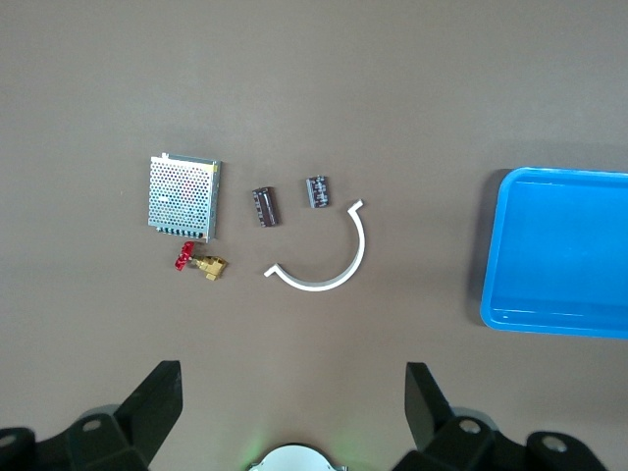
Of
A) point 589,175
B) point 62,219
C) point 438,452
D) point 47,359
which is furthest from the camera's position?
point 47,359

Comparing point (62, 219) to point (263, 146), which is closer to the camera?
point (263, 146)

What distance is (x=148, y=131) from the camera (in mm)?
613

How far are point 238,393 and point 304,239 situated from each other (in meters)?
0.32

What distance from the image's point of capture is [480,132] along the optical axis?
58.7 centimetres

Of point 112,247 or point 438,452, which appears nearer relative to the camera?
point 438,452

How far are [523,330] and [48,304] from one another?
827 mm

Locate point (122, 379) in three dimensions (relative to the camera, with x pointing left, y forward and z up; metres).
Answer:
(0.366, 0.708, -0.262)

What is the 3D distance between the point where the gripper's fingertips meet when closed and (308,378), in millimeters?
556

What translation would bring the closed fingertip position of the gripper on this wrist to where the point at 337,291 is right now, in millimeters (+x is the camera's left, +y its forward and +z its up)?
(-44, 487, -27)

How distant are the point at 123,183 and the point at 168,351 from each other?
30.8 cm

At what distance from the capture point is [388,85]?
58.0 centimetres

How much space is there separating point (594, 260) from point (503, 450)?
653 mm

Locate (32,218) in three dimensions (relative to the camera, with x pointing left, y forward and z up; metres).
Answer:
(0.492, 0.652, 0.037)

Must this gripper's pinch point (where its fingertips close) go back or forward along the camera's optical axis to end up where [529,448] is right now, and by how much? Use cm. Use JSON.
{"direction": "back", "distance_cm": 6.7}

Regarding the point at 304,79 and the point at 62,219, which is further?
the point at 62,219

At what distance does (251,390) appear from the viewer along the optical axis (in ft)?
2.29

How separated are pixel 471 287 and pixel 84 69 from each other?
0.72m

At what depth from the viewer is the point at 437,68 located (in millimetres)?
571

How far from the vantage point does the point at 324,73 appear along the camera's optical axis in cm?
58.1

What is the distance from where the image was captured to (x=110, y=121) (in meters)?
0.61

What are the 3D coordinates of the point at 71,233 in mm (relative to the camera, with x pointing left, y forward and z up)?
(427, 654, 12)

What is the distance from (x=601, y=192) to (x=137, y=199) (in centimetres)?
75.0

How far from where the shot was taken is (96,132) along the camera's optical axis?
2.024 feet

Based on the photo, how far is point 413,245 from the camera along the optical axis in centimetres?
62.8

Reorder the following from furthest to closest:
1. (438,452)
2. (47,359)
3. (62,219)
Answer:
(47,359)
(62,219)
(438,452)

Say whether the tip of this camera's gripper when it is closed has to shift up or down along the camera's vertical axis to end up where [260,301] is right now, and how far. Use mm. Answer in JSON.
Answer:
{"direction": "down", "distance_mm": 46}
